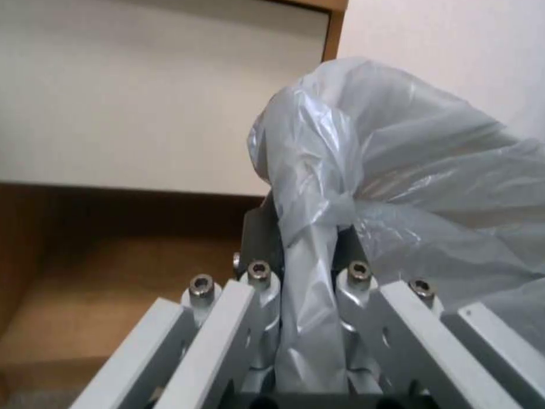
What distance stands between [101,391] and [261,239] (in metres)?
0.065

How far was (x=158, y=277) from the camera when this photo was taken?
0.493 m

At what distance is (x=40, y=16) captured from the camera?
208 millimetres

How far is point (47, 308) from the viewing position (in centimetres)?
42.1

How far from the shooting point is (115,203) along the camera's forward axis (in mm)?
591

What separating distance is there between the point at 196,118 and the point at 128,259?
1.098 ft

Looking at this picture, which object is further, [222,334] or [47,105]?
[47,105]

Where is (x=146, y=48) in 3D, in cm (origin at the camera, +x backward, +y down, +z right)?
(-23.0, -9.5, -10.2)

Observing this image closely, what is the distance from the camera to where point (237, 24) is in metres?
0.234

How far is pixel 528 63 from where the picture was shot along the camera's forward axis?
2.165ft

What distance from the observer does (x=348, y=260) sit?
106mm

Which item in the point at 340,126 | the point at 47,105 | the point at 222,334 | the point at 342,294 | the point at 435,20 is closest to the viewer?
the point at 222,334

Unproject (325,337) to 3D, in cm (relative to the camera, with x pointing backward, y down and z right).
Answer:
(-9.1, 3.1, 1.7)

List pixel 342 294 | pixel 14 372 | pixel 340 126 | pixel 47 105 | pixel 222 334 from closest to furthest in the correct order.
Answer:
pixel 222 334 → pixel 342 294 → pixel 340 126 → pixel 47 105 → pixel 14 372

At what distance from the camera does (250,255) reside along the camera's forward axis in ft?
0.349

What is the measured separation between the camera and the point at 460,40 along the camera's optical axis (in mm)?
612

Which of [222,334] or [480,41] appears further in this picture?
[480,41]

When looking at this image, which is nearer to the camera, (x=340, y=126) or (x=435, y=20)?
(x=340, y=126)

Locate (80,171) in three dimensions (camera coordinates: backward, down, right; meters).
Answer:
(-0.264, -0.023, -0.179)

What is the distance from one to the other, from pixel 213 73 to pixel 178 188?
95mm

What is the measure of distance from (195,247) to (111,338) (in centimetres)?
18.5

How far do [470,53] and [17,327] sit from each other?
910 millimetres

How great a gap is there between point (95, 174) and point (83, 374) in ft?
0.849
